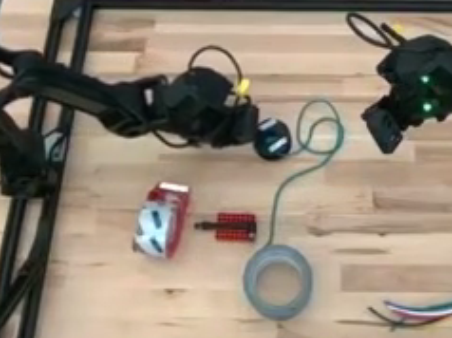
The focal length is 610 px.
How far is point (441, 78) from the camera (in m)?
0.77
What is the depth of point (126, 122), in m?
0.87
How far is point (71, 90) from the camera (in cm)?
77.8
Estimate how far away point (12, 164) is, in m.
0.90
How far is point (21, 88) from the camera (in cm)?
72.7
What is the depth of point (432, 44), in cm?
76.3
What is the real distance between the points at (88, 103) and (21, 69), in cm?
10.6
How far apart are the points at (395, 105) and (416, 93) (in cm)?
3.8
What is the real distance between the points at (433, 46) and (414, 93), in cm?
11.1
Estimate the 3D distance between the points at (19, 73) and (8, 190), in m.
0.30
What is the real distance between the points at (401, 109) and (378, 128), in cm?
6.5
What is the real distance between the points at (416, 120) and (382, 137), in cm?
7.3
